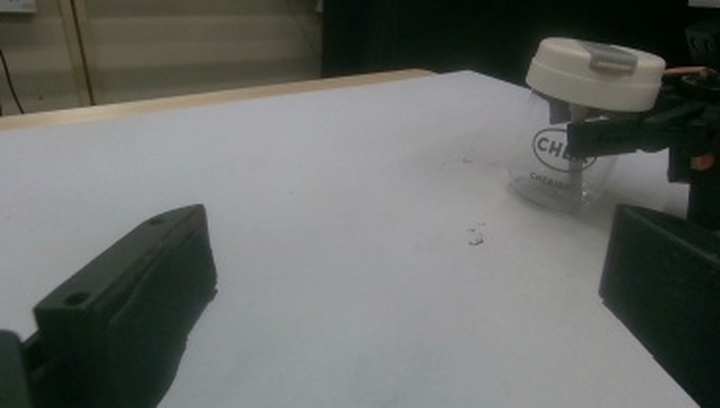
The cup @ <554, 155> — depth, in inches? It's 11.9 in away.
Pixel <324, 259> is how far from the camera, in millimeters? Maybe 243 mm.
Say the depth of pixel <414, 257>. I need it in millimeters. Maybe 253 mm.
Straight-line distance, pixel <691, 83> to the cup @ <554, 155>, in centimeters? Roughly 10.1 cm in a straight line.
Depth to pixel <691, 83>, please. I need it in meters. Roughly 0.284 m from the viewpoint.
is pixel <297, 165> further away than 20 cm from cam yep
